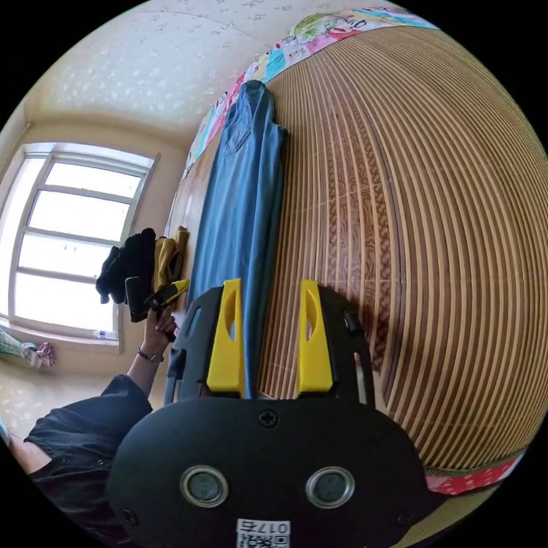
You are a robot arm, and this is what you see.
Tell me if the spot at (322, 402) is nearer to the camera than 3 cm.
No
How far into the scene is the spot at (210, 428), counting from the camera?
Depth: 3.7 cm.
Is the gap between the camera and the spot at (268, 409) smaller than 9.9 cm?
Yes
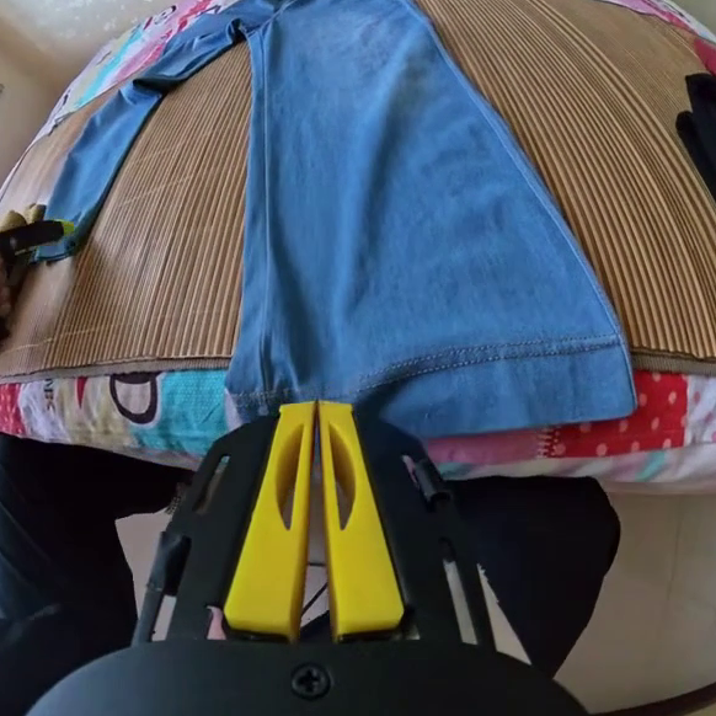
Tell me if the spot at (363, 361) is nearer to the camera than 10 cm.
No
How far into the scene is the jeans at (409, 219), counting from the camera?
Depth: 23.1 cm.
Is the gap between the camera and the spot at (461, 687) smaller than 2.2 cm?
No
